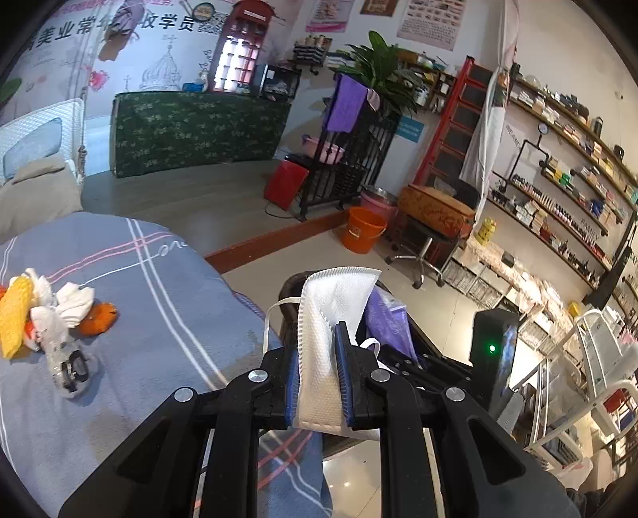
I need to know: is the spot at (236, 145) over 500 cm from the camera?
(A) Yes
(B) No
(B) No

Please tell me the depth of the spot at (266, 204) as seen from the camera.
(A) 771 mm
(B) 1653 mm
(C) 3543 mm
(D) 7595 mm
(B) 1653 mm

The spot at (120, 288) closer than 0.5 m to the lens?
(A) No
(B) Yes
(B) Yes

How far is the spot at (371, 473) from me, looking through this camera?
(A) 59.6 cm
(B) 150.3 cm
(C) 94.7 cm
(A) 59.6 cm

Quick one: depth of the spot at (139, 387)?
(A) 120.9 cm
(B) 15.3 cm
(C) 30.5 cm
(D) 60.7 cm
(B) 15.3 cm

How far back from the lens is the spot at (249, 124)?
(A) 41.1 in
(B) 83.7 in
(B) 83.7 in

